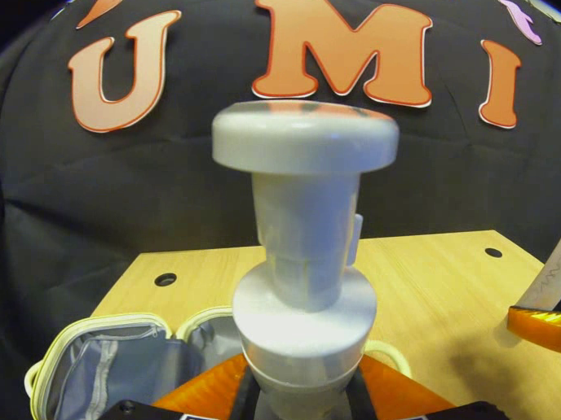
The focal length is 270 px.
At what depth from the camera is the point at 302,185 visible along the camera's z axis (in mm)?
54

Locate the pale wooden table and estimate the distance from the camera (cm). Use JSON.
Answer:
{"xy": [436, 291], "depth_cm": 40.4}

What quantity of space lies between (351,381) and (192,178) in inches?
19.70

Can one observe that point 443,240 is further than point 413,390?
Yes

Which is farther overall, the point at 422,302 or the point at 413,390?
the point at 422,302

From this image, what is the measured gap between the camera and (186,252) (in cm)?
60.4

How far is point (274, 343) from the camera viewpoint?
0.226 feet

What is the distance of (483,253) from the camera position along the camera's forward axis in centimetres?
51.1

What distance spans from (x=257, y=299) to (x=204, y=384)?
0.060 m

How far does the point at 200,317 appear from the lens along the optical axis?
31.2cm

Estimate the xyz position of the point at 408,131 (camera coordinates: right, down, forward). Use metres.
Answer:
(0.264, -0.201, 0.483)

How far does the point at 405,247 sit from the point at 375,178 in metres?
0.212

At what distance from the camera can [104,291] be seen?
1.882 ft

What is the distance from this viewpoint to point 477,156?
51.4 centimetres

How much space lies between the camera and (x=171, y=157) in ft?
1.581

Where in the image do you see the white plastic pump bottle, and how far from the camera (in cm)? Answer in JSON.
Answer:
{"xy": [305, 274], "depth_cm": 6.7}

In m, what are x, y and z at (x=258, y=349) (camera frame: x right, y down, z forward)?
(-0.008, 0.051, 0.072)

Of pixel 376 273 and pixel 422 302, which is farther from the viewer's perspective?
pixel 376 273

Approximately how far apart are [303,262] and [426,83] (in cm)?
56.1
